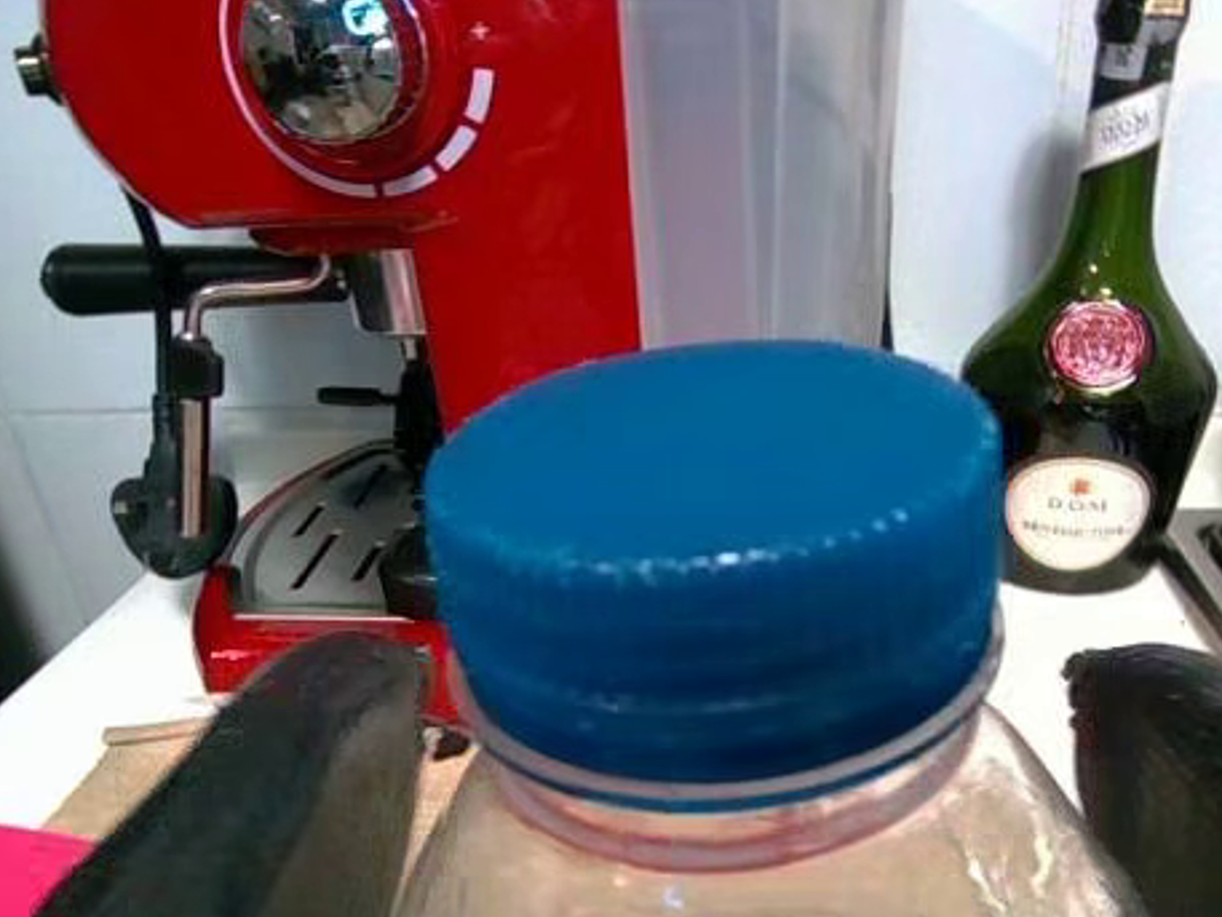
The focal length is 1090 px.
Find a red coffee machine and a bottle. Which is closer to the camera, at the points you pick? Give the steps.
Red coffee machine: pixel (554, 151), depth ≈ 28.8 cm
Bottle: pixel (1094, 378), depth ≈ 40.1 cm
Comparison: 28.8 < 40.1
Closer to the camera: red coffee machine
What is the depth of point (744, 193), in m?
0.296
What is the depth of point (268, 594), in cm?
41.4
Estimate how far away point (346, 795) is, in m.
0.070
